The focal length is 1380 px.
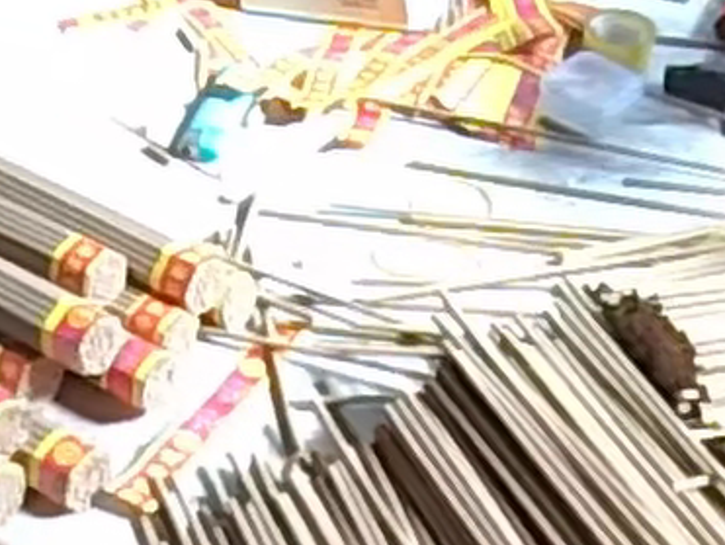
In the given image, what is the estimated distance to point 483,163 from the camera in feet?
2.326

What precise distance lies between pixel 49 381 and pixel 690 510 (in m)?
0.261

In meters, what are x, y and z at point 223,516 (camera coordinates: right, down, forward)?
(-0.053, 0.093, 0.529)

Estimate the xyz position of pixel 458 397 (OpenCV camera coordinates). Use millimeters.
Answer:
(37, 48, 531)

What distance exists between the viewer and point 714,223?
2.214 feet

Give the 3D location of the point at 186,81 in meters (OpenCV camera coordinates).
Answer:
(-0.096, -0.105, 0.763)

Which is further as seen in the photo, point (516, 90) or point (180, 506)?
point (516, 90)

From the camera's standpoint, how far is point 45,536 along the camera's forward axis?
20.72 inches

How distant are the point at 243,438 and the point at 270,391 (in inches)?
1.16

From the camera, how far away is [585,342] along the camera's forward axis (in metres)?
0.576

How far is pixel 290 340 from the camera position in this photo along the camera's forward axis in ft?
1.995

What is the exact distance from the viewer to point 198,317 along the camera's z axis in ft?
1.962

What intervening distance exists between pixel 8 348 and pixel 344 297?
0.500ft

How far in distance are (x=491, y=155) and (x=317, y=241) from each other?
0.113 metres

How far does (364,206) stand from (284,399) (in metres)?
0.135

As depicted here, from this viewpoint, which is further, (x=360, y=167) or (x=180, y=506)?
(x=360, y=167)

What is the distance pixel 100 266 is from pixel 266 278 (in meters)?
0.083

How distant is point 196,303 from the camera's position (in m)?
0.587

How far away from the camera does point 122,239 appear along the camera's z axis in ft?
1.952

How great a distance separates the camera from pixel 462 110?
29.10 inches
